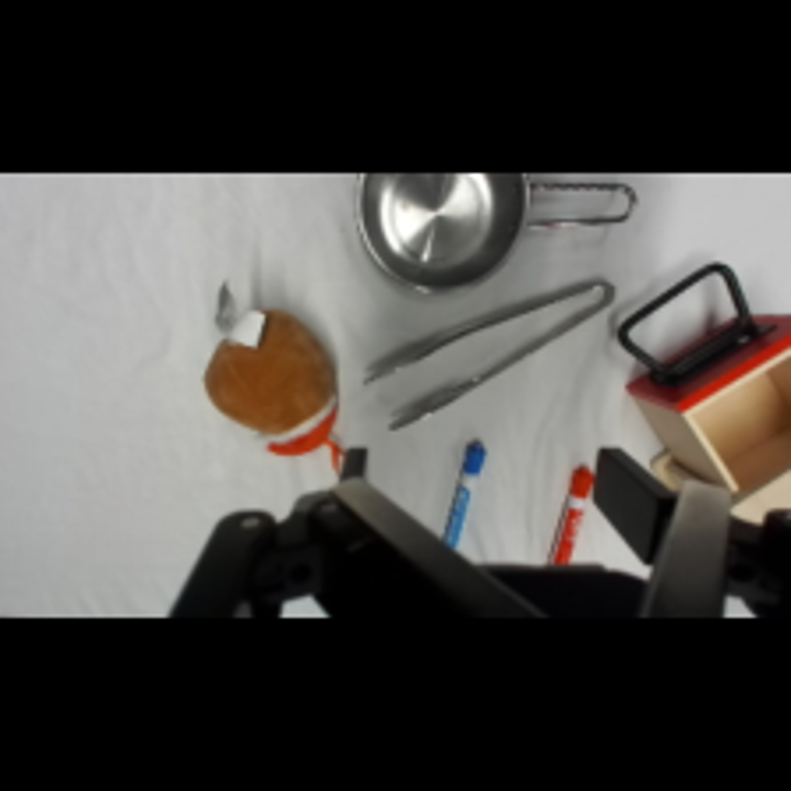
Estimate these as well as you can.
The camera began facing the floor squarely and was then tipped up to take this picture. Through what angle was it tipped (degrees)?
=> About 14°.
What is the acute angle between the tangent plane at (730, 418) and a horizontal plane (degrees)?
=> About 1°.
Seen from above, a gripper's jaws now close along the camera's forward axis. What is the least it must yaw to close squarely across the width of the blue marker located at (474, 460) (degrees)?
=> About 78°.
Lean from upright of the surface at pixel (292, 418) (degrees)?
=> About 55°.
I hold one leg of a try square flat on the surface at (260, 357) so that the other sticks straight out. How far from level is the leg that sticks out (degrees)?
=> About 71°.
